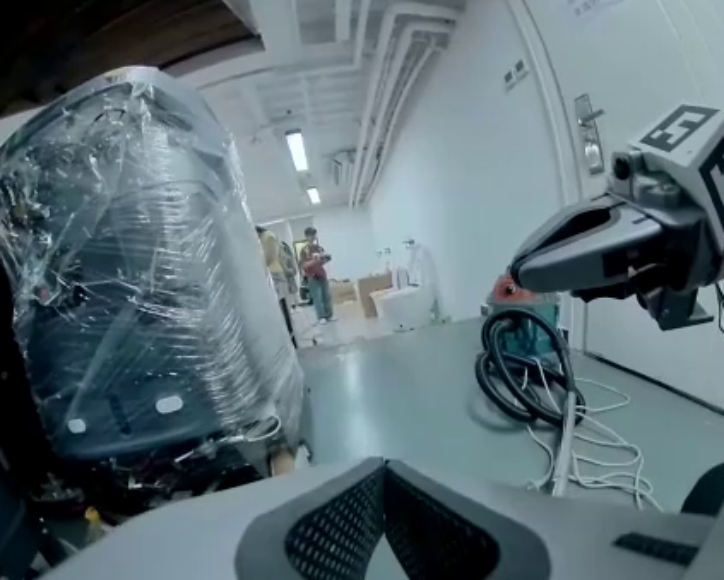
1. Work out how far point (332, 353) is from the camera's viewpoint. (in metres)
1.85 m
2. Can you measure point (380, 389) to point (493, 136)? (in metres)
1.70 m
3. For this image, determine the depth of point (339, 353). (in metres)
1.82 m
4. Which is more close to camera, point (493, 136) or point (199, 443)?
Point (199, 443)
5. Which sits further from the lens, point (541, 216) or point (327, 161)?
Point (327, 161)
